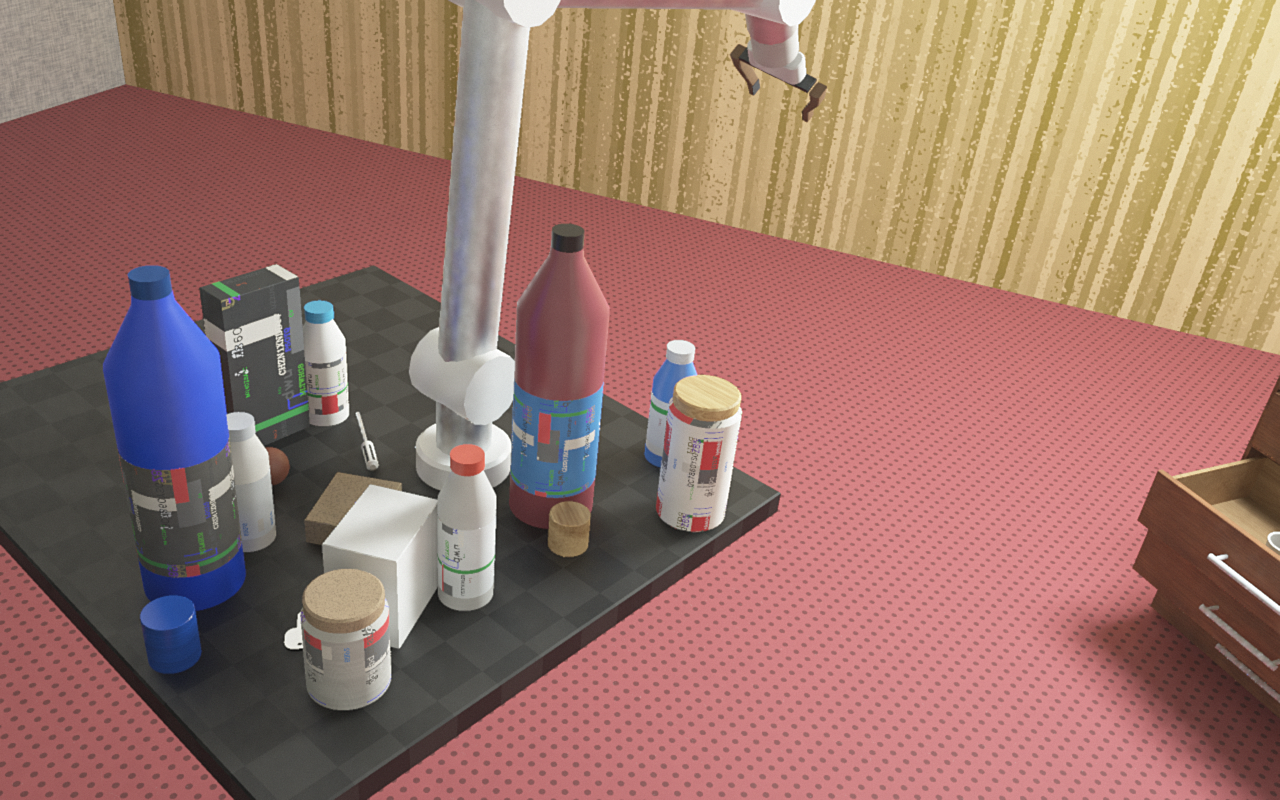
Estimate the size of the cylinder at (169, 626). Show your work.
Actual span ~ 6.3 cm
Edge pixels: (164, 597), (177, 672)
Apparent span = sqrt((177 - 164)**2 + (672 - 597)**2) = 76 px
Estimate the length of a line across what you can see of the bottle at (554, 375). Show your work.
Actual span ~ 8.6 cm
Edge pixels: (514, 372), (603, 379)
Apparent span = sqrt((603 - 514)**2 + (379 - 372)**2) = 89 px
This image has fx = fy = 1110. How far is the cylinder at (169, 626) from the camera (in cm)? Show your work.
Depth = focal length * actual span / apparent span = 1110 * 6.3 / 76 = 92.0 cm
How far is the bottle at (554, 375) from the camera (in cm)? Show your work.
Depth = focal length * actual span / apparent span = 1110 * 8.6 / 89 = 107.3 cm
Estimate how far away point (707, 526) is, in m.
1.146
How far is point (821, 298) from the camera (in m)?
3.491
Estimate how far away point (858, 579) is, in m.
2.342
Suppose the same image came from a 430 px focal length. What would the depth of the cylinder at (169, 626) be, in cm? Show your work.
Depth = focal length * actual span / apparent span = 430 * 6.3 / 76 = 35.6 cm
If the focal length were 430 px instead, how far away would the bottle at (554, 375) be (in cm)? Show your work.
Depth = focal length * actual span / apparent span = 430 * 8.6 / 89 = 41.6 cm
